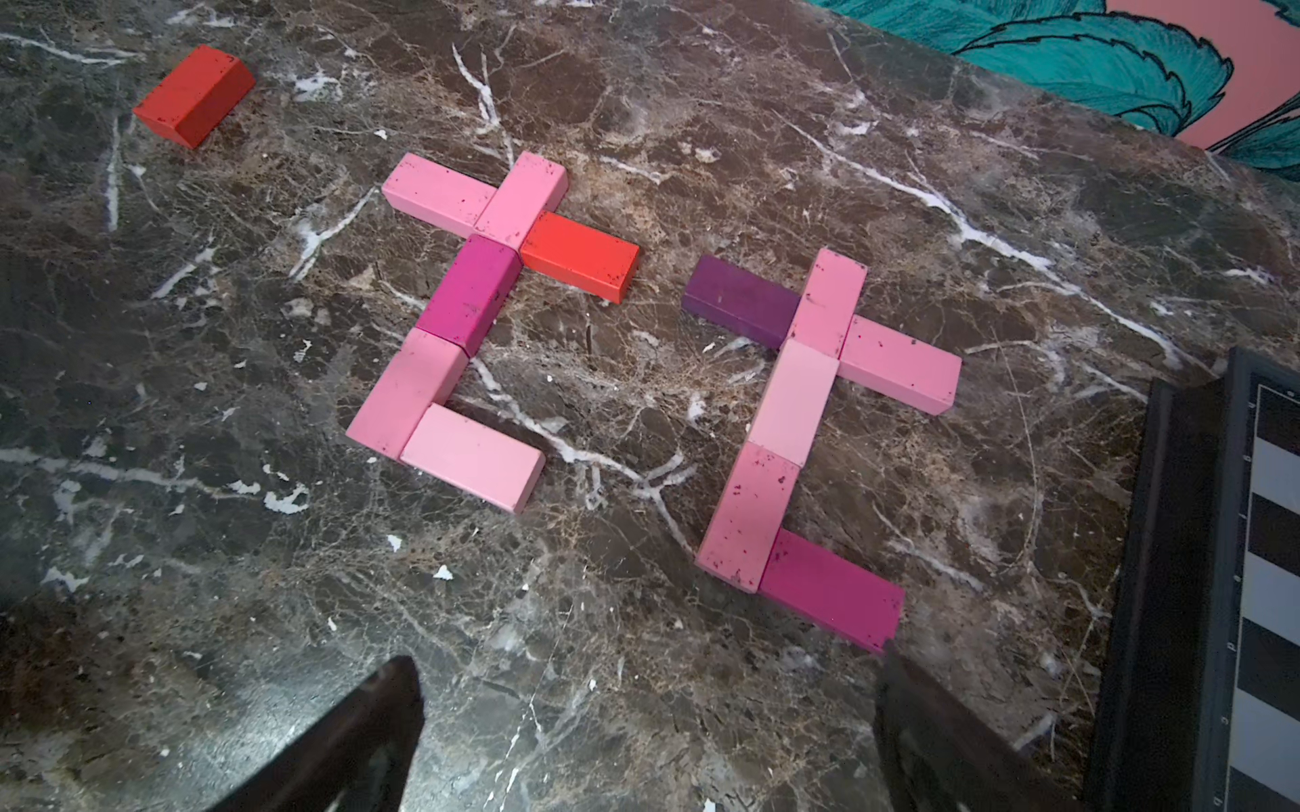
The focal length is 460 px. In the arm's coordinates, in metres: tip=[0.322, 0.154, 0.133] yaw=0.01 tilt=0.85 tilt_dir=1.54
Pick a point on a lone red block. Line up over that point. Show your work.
Lone red block: at (194, 96)
Spot straight below the gripper: (633, 644)
Error right in the image: about -0.271 m
Error up in the image: about 0.278 m
Image right, in the arm's axes = (cos(yaw), sin(yaw)) = (cos(0.01), sin(0.01)) = (1.000, 0.010)
Image up, in the arm's axes = (-sin(yaw), cos(yaw)) = (-0.010, 1.000)
Move = error right * image right + error up * image up = -0.271 * (1.000, 0.010) + 0.278 * (-0.010, 1.000) = (-0.274, 0.275) m
New position = tip + move = (0.322, 0.154) + (-0.274, 0.275) = (0.048, 0.429) m
Distance to move = sqrt((-0.274)^2 + 0.275^2) = 0.388 m
Lined up already (within 0.02 m)? 0.388 >= 0.02, so no
